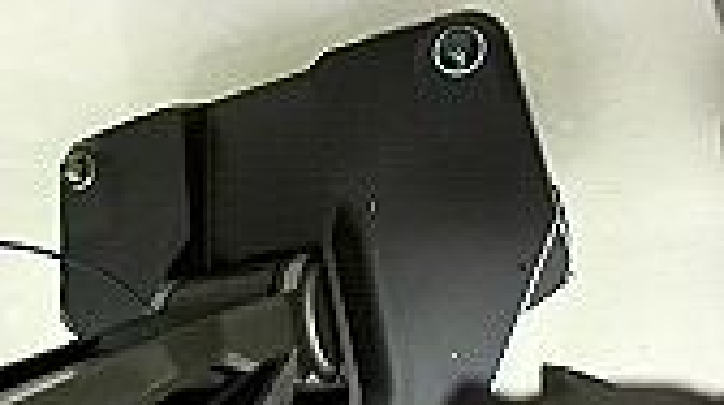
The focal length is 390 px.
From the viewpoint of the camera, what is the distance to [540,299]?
1.259 ft

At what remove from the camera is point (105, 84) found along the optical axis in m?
0.89

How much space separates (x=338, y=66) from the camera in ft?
1.48

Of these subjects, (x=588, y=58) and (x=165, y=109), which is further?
(x=588, y=58)

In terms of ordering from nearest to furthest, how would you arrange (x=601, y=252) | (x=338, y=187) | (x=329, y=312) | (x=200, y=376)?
(x=200, y=376)
(x=329, y=312)
(x=338, y=187)
(x=601, y=252)

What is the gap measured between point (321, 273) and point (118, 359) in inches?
7.52

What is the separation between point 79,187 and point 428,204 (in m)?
0.49

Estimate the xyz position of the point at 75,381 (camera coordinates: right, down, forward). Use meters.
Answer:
(-0.133, 0.084, 0.182)

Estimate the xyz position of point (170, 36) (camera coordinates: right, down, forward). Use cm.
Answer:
(-41.5, -36.1, 85.0)

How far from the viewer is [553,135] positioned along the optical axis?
63.6 cm

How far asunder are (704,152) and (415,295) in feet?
1.73

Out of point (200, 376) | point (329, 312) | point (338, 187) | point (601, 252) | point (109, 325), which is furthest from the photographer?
point (601, 252)

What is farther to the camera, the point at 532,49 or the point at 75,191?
the point at 532,49

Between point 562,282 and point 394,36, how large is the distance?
1.035ft

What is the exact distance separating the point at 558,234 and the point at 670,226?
1.156 ft

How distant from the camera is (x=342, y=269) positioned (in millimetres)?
388

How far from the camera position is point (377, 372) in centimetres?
39.0

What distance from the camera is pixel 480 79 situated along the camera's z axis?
0.41m

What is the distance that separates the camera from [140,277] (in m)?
0.50

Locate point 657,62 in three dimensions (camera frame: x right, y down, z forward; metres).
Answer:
(0.454, -0.214, 0.597)

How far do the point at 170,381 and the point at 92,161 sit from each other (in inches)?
17.81

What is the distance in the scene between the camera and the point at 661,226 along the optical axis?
595 mm

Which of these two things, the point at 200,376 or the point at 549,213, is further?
the point at 549,213
